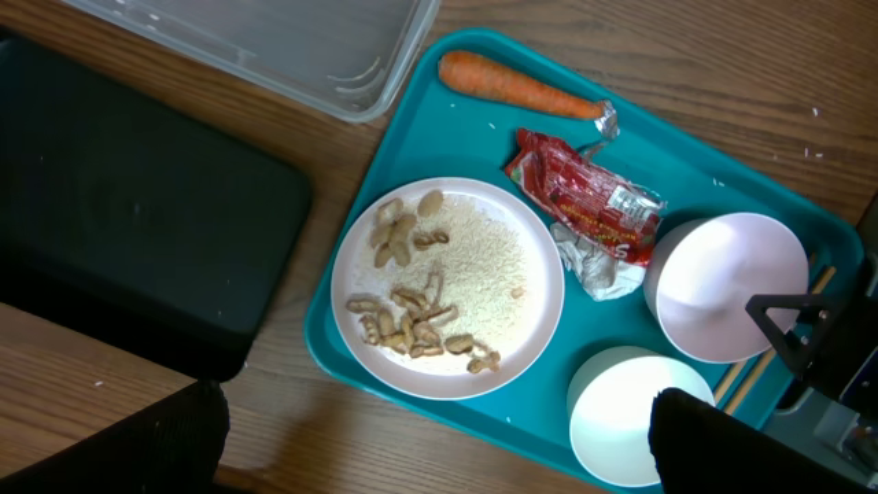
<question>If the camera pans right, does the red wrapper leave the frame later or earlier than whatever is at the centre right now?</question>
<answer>later</answer>
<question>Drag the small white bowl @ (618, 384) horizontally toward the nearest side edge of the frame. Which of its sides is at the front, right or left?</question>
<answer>right</answer>
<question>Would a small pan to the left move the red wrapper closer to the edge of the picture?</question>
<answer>yes</answer>
